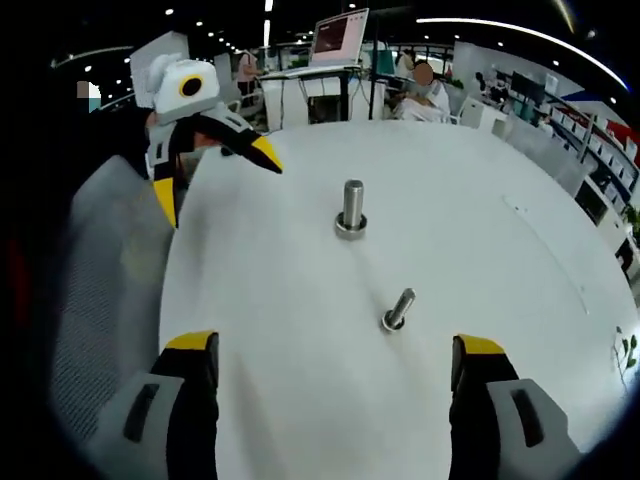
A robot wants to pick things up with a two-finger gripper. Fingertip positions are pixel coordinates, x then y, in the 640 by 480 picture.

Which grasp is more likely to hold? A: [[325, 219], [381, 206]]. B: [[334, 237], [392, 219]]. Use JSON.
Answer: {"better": "A", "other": "misses"}

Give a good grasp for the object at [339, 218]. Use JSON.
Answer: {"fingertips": [[333, 207], [371, 210]]}

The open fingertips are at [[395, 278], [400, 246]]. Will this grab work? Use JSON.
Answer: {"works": false, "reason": "misses"}

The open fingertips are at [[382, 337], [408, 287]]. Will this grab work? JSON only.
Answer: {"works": true}

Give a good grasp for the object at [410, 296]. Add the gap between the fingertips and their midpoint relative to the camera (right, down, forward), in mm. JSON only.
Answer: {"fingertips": [[394, 333], [402, 291]], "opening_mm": 38, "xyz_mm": [55, 51, 151]}

